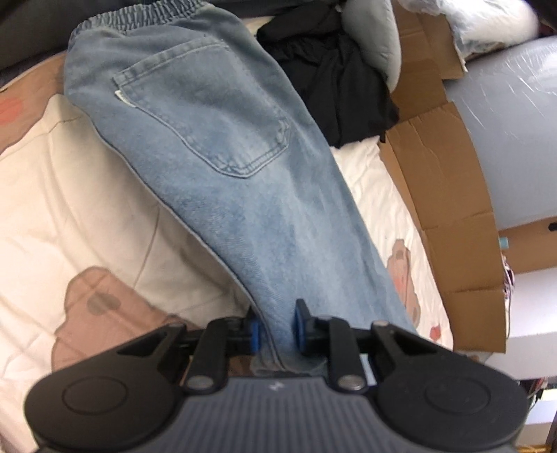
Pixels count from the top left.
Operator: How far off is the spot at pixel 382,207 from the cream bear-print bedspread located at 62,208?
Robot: 0.473 metres.
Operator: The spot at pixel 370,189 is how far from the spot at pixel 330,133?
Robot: 0.140 metres.
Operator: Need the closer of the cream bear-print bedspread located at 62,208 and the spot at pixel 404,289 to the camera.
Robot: The cream bear-print bedspread located at 62,208.
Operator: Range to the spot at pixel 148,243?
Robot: 0.175 metres.
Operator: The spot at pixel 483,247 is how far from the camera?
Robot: 0.540 metres.
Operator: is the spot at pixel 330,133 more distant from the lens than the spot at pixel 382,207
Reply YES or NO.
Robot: NO.
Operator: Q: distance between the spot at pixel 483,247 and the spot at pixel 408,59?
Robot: 0.532 metres.
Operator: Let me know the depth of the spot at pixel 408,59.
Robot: 0.418 metres.
